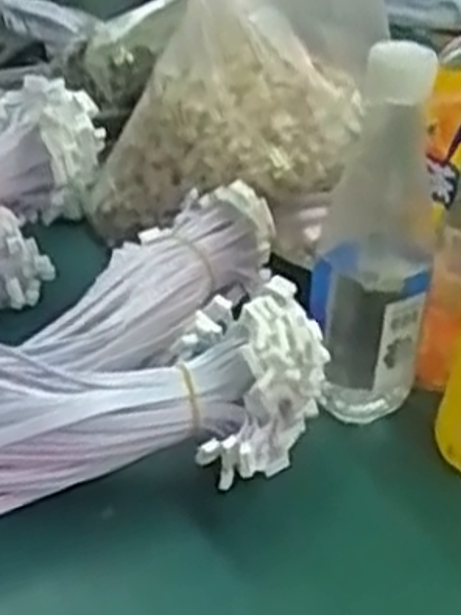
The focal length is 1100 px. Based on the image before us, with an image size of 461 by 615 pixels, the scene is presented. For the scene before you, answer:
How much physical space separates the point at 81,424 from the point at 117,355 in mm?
81

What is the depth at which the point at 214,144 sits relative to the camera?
67.9 cm

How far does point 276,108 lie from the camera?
2.303 feet

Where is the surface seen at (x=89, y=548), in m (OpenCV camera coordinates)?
(-0.066, 0.112, 0.508)

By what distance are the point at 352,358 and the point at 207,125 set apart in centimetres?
18.2

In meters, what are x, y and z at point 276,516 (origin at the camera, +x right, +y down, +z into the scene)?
(0.022, 0.102, 0.529)

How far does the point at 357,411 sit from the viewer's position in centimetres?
59.5

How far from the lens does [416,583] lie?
50.1cm

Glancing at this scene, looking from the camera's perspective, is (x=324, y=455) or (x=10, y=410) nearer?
(x=10, y=410)

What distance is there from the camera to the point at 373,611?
1.605 ft

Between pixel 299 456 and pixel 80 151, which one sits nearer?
pixel 299 456

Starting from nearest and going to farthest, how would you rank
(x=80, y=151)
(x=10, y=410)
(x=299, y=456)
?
1. (x=10, y=410)
2. (x=299, y=456)
3. (x=80, y=151)

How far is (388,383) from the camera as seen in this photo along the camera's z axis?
583mm

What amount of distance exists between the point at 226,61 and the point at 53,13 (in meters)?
0.55

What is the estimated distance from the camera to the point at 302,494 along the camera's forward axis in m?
0.54

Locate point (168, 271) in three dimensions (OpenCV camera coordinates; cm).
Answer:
(-3.5, -2.0, 64.4)

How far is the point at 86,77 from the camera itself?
0.78 m

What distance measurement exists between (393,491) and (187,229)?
8.29 inches

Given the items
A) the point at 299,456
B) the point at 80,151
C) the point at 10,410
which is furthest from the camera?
the point at 80,151

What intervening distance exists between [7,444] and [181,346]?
0.343 feet

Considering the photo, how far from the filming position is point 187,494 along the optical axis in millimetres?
528

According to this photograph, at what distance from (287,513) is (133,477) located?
7.7 centimetres
